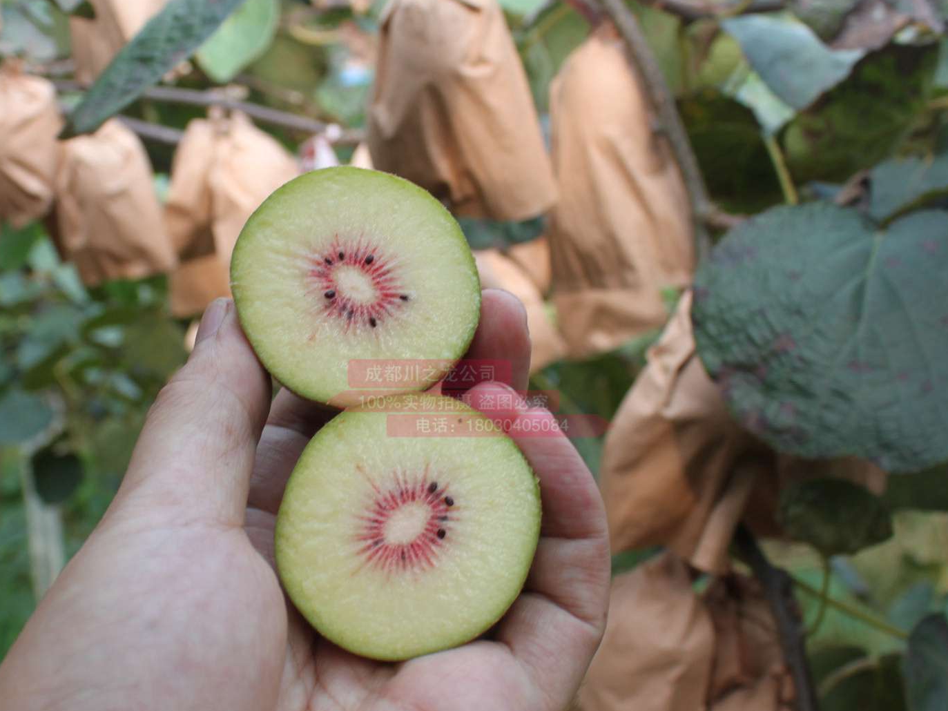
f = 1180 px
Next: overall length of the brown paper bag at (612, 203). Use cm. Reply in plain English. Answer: Tip to tip, the brown paper bag at (612, 203) measures about 13.8 centimetres.
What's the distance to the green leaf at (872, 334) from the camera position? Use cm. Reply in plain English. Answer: The camera sees the green leaf at (872, 334) at a depth of 40.6 centimetres.
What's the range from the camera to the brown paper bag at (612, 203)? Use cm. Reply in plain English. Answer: Judging by eye, the brown paper bag at (612, 203) is 50.9 centimetres from the camera.
